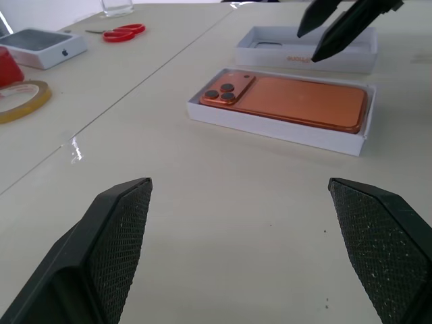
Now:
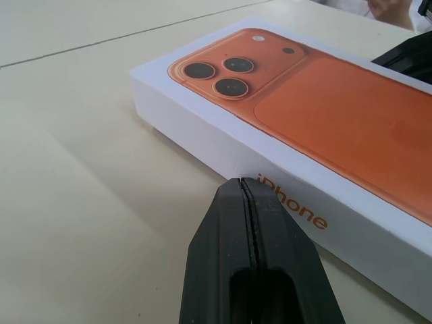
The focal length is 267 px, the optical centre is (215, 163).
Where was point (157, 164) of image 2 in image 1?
[204, 125]
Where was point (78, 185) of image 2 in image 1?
[176, 141]
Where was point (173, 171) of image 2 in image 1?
[212, 125]
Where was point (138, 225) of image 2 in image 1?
[206, 146]
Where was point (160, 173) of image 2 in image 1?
[207, 127]
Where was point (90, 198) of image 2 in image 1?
[183, 143]
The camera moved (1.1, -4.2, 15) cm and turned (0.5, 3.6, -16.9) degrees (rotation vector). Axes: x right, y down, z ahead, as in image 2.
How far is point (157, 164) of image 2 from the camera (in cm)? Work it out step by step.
In image 1: (204, 125)
Lens distortion: small
Corrected for the turn = (204, 125) rotated by (-0.5, -3.6, 16.9) degrees = (199, 123)
Parallax in x = 199 - 157 = 42 px
Pixels from centre = 199 - 215 = -16 px
Depth = (focal length * move right - pixels from centre * move ahead) / parallax = (267 * 1.1 - (-16) * 15) / 42 = (293.7 - (-240)) / 42 = 533.7 / 42 = 12.7 cm
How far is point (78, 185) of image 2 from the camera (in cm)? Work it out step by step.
In image 1: (176, 141)
Lens distortion: small
Corrected for the turn = (176, 141) rotated by (-0.5, -3.6, 16.9) degrees = (167, 130)
Parallax in x = 167 - 78 = 89 px
Pixels from centre = 167 - 215 = -48 px
Depth = (focal length * move right - pixels from centre * move ahead) / parallax = (267 * 1.1 - (-48) * 15) / 89 = (293.7 - (-720)) / 89 = 1013.7 / 89 = 11.4 cm
